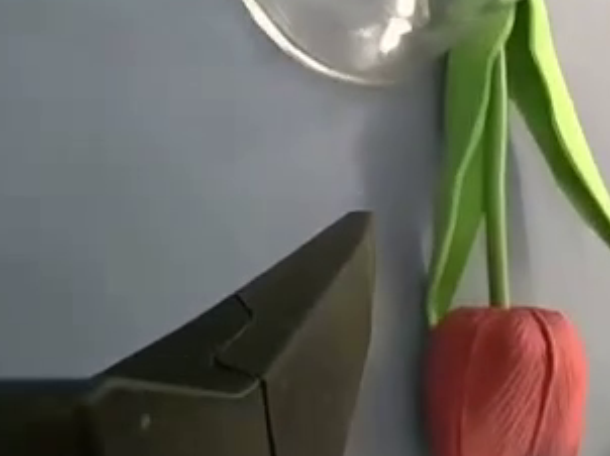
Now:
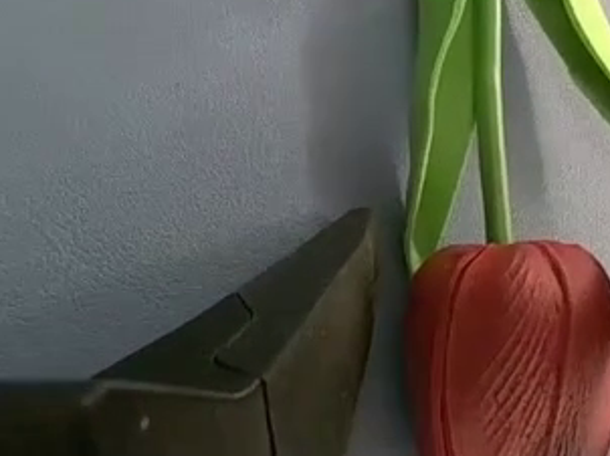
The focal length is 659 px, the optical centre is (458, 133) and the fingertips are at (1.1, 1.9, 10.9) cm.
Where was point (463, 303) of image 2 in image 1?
[479, 355]
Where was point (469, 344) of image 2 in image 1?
[479, 380]
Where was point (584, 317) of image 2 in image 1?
[562, 366]
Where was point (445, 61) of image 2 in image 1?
[467, 166]
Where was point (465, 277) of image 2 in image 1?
[481, 337]
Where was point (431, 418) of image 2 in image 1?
[447, 434]
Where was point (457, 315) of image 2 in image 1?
[474, 363]
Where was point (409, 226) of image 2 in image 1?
[430, 292]
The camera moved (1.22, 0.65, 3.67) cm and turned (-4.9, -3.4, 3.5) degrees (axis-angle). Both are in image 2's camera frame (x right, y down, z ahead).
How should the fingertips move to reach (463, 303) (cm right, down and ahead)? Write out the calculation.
Match in image 1: (479, 355)
Lens distortion: small
Without the rotation = (479, 355) rotated by (4.9, 3.4, -3.5) degrees = (529, 292)
Disparity in x = 529 - 463 = 66 px
Pixels from centre = 529 - 458 = 71 px
Depth = (focal length · move right - pixels from centre · move ahead) / disparity = (659 · 1.22 - 71 · 3.67) / 66 = (803.98 - 260.57) / 66 = 543.41 / 66 = 8.2 cm
Right of the camera = (x - centre x) · depth / focal length = (463 - 458) · 8.2 / 659 = 0.1 cm
Down from the camera = (y - centre y) · depth / focal length = (303 - 133) · 8.2 / 659 = 2.1 cm
Offset = (right, down, depth) - fingertips = (0.1, 2.1, 8.2) - (1.1, 1.9, 10.9) = (-1.0, 0.2, -2.7) cm
Is that point where the fingertips would close? maybe
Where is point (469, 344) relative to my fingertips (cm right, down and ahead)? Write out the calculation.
Match in image 1: (479, 380)
Lens distortion: small
Without the rotation = (479, 380) rotated by (4.9, 3.4, -3.5) degrees = (530, 316)
Disparity in x = 530 - 469 = 61 px
Pixels from centre = 530 - 458 = 72 px
Depth = (focal length · move right - pixels from centre · move ahead) / disparity = (659 · 1.22 - 72 · 3.67) / 61 = (803.98 - 264.24) / 61 = 539.74 / 61 = 8.8 cm
Right of the camera = (x - centre x) · depth / focal length = (469 - 458) · 8.8 / 659 = 0.1 cm
Down from the camera = (y - centre y) · depth / focal length = (344 - 133) · 8.8 / 659 = 2.8 cm
Offset = (right, down, depth) - fingertips = (0.1, 2.8, 8.8) - (1.1, 1.9, 10.9) = (-1.0, 0.9, -2.1) cm
Is that point where the fingertips would close? yes
